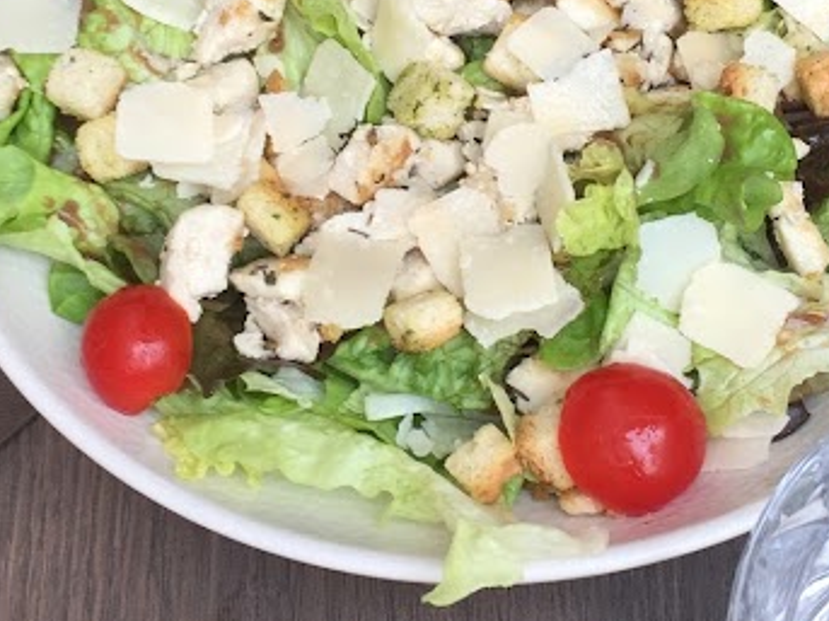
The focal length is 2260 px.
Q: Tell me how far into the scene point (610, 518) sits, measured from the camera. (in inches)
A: Close to 17.8 inches.
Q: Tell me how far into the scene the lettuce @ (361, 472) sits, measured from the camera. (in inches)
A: Close to 18.2 inches.
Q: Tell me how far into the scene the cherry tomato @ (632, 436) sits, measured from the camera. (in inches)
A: Close to 17.5 inches.
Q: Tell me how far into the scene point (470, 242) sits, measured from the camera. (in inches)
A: Close to 19.0 inches.
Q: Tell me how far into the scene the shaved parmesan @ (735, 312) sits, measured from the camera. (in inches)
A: Close to 18.4 inches.
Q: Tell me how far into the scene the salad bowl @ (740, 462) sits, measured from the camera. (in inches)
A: Close to 18.1 inches.
